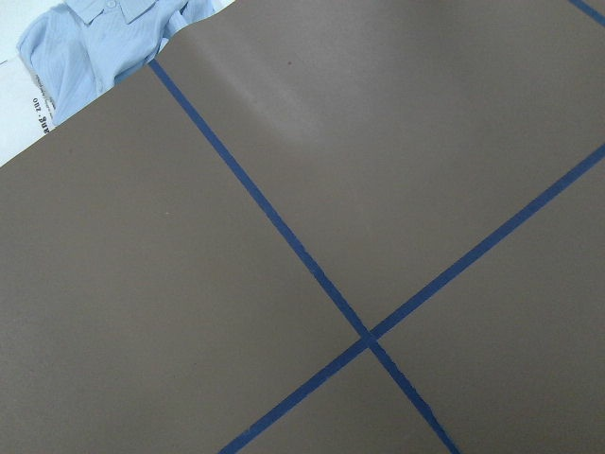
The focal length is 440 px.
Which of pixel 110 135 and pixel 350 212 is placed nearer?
pixel 350 212

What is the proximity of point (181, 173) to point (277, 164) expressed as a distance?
0.105 metres

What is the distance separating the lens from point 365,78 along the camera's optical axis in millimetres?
477

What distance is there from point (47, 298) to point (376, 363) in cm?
33.8

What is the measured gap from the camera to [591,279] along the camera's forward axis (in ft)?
1.286

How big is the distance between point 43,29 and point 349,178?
0.531 metres

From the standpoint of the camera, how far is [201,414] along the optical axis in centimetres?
40.3

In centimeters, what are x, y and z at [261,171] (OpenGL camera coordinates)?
(-4.4, 6.1, -46.3)

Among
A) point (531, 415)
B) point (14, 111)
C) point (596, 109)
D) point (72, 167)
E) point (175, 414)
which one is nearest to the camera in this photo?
point (531, 415)

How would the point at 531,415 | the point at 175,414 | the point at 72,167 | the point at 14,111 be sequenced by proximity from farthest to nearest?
the point at 14,111
the point at 72,167
the point at 175,414
the point at 531,415

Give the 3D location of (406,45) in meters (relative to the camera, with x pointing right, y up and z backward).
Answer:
(0.114, 0.201, -0.482)

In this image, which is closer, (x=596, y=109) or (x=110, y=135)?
(x=596, y=109)

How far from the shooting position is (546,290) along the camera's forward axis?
39.4 cm

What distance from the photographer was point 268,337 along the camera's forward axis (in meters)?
0.414

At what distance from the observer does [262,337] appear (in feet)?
1.361

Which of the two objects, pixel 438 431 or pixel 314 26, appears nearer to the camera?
pixel 438 431

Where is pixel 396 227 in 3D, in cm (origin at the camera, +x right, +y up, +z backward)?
(9.1, 0.2, -42.8)

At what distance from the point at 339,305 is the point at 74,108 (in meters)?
0.457

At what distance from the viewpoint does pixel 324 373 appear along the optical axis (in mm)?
399

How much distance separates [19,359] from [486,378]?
447 millimetres

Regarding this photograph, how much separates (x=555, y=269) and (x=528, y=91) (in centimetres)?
18.5

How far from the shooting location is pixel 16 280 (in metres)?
0.463

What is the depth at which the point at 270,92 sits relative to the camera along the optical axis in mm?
487
